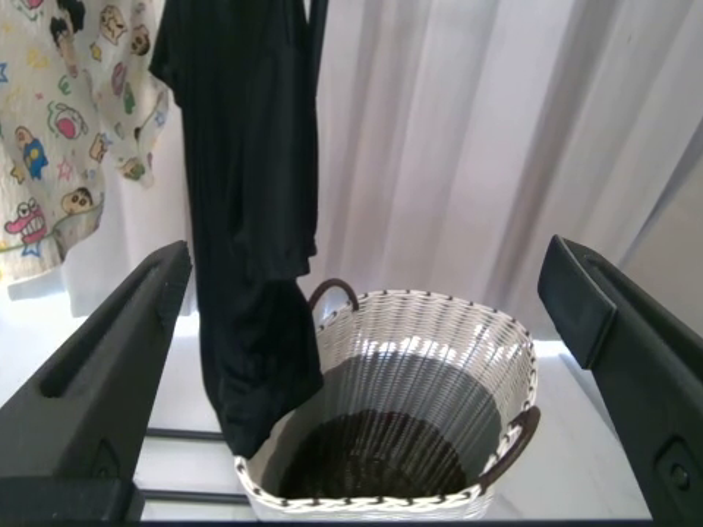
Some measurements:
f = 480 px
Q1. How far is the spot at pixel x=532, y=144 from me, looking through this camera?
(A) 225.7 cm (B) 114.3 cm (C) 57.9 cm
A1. B

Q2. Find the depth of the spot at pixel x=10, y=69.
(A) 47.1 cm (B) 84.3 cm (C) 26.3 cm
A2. A

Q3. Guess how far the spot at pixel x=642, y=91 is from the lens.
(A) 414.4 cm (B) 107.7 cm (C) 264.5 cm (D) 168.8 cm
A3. B

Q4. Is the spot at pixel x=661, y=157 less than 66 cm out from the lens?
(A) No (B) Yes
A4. A

